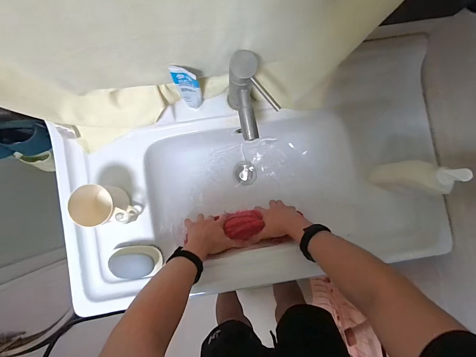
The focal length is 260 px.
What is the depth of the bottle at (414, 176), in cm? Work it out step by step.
Endpoints: (372, 169), (469, 180)
True size ≈ 18.2 cm
Size in the image = √((469 − 372)² + (180 − 169)²) = 98 px
Distance = focal length × true size / size in the image = 260 × 18.2 / 98 = 48.3 cm
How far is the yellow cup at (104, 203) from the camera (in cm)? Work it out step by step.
Endpoints: (68, 213), (141, 206)
True size ≈ 15.0 cm
Size in the image = √((141 − 68)² + (213 − 206)²) = 73 px
Distance = focal length × true size / size in the image = 260 × 15.0 / 73 = 53.4 cm
